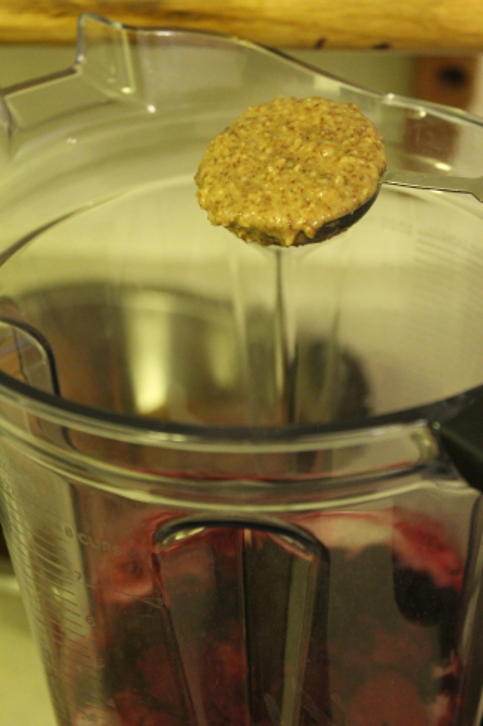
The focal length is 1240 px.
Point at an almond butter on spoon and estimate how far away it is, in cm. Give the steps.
Pixel: (292, 172)
Edges: (197, 196), (383, 146)
Apparent span = sqrt((383 - 197)^2 + (196 - 146)^2) = 193 px
Real span ≈ 4.7 cm
Distance = focal length * real span / apparent span = 1240 * 4.7 / 193 = 30.2 cm
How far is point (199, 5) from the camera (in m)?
0.353
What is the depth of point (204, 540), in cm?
26.9
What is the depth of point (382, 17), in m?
0.346
